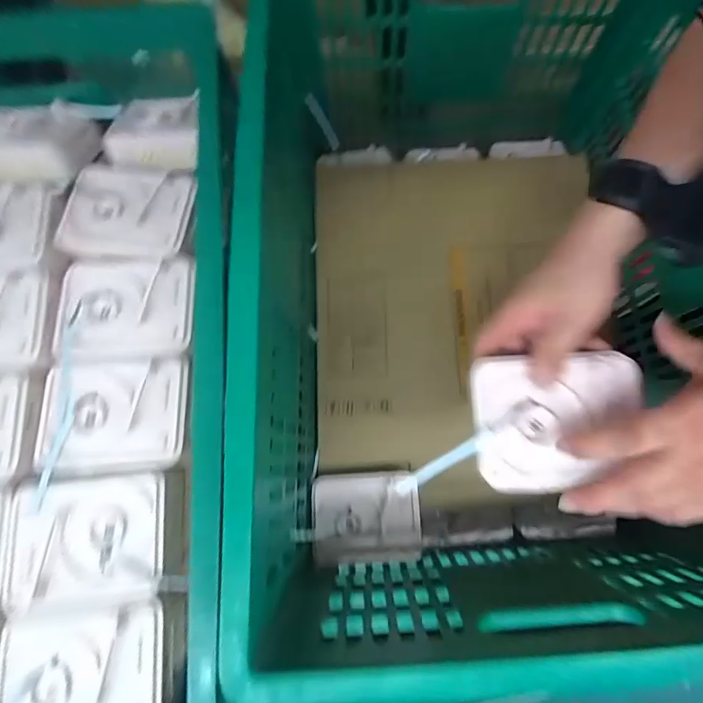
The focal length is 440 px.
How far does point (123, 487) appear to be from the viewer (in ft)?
1.33

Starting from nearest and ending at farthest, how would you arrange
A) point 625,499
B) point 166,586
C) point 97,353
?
1. point 625,499
2. point 166,586
3. point 97,353

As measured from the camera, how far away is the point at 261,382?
1.802 feet

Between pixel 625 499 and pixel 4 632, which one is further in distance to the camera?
pixel 4 632

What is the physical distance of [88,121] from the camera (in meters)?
0.52

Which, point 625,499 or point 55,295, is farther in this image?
point 55,295

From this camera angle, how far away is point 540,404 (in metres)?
0.33

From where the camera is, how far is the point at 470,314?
627 millimetres

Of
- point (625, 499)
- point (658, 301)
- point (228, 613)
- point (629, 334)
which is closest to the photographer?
point (625, 499)

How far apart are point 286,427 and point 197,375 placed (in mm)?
159

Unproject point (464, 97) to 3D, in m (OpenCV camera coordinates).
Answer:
(0.169, -0.377, 0.621)

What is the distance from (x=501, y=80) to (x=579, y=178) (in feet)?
0.82

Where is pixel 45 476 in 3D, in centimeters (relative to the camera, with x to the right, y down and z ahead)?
(-25.7, 10.4, 41.0)

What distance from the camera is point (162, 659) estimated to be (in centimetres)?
37.1

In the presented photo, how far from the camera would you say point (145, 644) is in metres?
0.37

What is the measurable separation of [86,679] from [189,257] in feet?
1.15

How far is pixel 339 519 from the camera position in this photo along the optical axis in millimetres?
536

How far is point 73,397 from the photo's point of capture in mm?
424

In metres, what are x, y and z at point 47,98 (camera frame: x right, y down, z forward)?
(-0.358, -0.303, 0.541)

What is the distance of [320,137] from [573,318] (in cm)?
54.1

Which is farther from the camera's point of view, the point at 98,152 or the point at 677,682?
the point at 98,152

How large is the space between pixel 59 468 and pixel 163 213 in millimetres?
254

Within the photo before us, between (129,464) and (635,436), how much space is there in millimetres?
398
